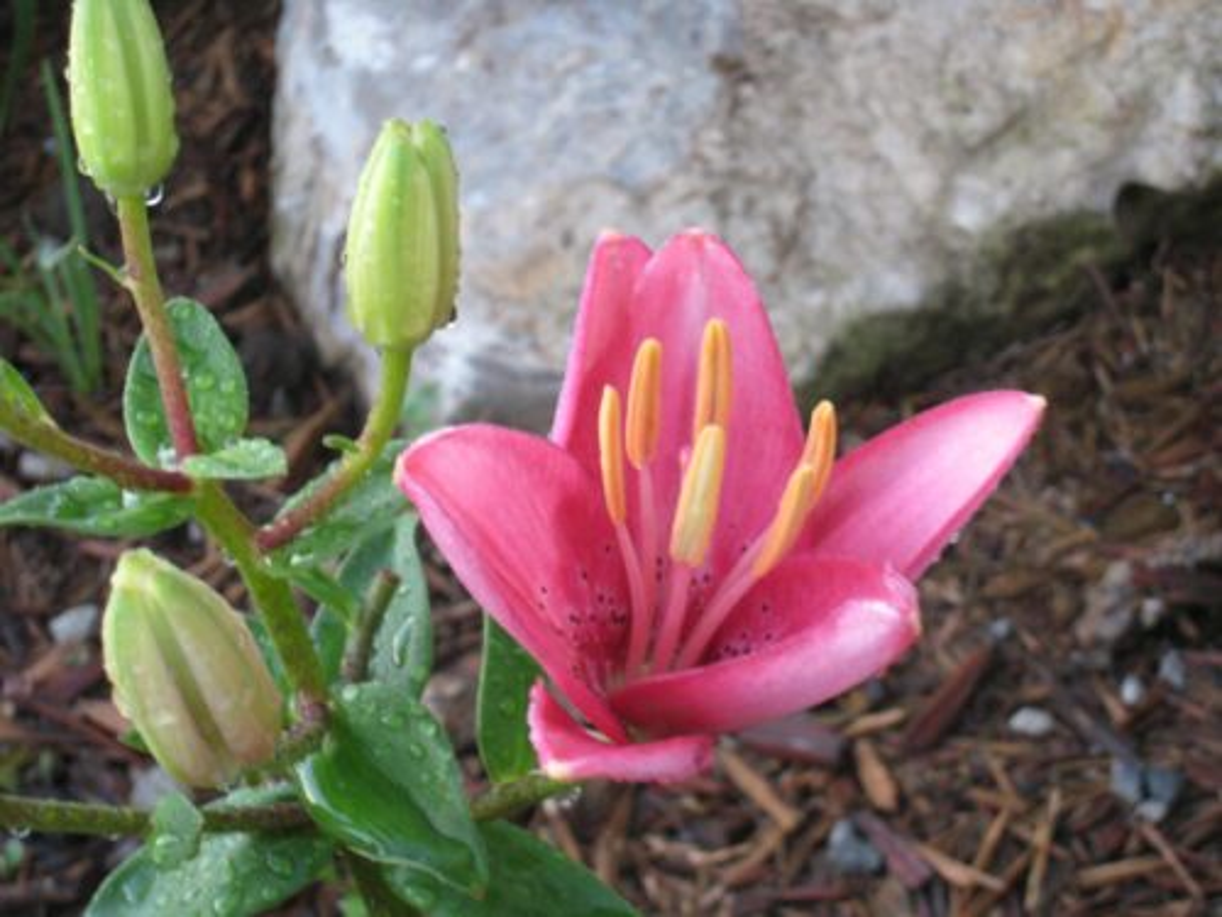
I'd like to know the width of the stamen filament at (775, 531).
5 millimetres
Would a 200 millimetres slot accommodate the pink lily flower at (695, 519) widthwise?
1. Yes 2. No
1
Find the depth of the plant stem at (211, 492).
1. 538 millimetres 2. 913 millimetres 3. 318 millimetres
1
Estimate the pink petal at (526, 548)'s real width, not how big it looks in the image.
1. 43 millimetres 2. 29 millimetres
2
